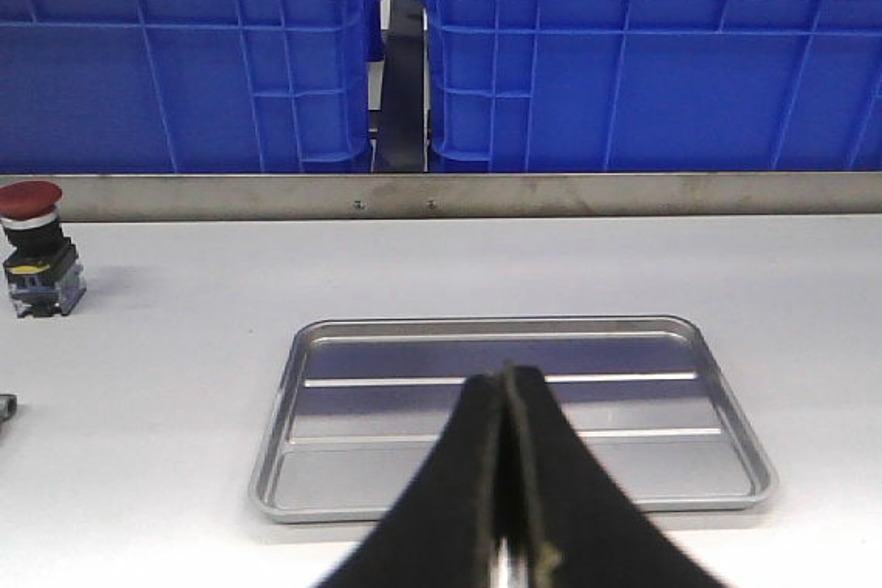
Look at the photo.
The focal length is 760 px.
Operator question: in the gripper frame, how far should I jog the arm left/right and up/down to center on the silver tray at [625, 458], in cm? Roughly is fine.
right: 6; down: 17
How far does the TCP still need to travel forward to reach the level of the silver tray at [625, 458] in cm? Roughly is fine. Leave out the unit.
21
